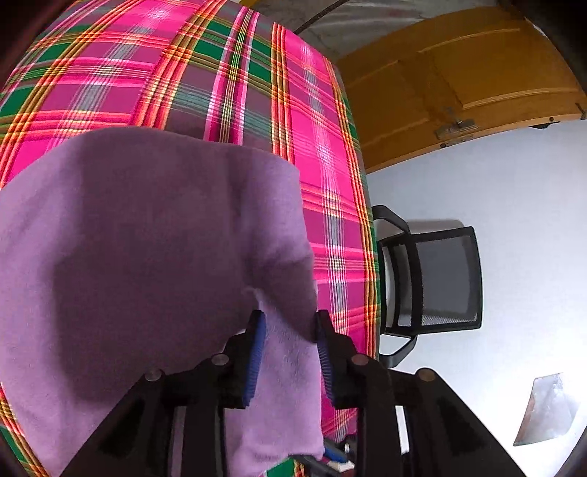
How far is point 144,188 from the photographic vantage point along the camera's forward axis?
0.111m

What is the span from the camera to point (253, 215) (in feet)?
0.481

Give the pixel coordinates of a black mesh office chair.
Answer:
(429, 278)

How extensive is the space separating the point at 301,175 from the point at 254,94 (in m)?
0.116

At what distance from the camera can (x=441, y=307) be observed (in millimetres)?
807

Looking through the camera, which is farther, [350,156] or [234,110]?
[350,156]

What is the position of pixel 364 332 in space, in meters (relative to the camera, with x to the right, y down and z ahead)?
(0.100, 0.103, 0.284)

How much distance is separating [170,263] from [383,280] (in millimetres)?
1029

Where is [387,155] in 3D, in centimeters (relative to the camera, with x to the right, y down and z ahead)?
(41.8, -44.0, 83.9)

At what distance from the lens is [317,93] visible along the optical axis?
0.302m

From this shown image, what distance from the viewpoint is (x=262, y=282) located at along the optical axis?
5.75 inches

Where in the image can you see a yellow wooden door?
(458, 80)

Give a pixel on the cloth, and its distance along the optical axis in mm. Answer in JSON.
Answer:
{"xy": [146, 257], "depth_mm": 114}

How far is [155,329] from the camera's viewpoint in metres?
0.111

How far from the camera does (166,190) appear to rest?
0.399 feet

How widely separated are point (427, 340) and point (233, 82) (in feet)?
3.706

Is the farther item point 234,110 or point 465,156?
point 465,156

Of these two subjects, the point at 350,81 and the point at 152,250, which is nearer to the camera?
the point at 152,250

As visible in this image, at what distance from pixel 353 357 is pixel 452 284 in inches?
37.90

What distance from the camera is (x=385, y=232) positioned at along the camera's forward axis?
1078 mm
